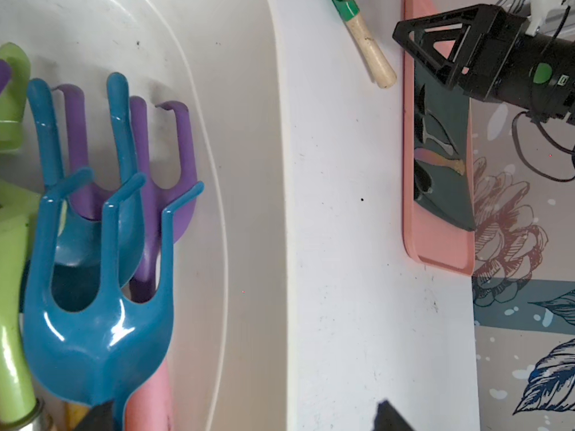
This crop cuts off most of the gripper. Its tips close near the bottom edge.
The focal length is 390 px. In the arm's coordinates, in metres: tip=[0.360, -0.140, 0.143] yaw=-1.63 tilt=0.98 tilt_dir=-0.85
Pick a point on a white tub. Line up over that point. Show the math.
White tub: pixel (205, 44)
Going straight down, the gripper lands at: (86, 361)
Error right in the picture ≈ 0.060 m
Error up in the picture ≈ 0.152 m
Picture right, in the arm's axes = (cos(yaw), sin(yaw)) = (cos(-1.63), sin(-1.63)) = (-0.059, -0.998)
Picture up, in the arm's axes = (-sin(yaw), cos(yaw)) = (0.998, -0.059)
Move = error right × picture right + error up × picture up = 0.060 × (-0.059, -0.998) + 0.152 × (0.998, -0.059) = (0.148, -0.069) m
New position = tip + move = (0.360, -0.140) + (0.148, -0.069) = (0.508, -0.209) m
Length of the move = √(0.148² + (-0.069)²) = 0.163 m
Lined up already (within 0.02 m)? 0.163 ≥ 0.02, so no
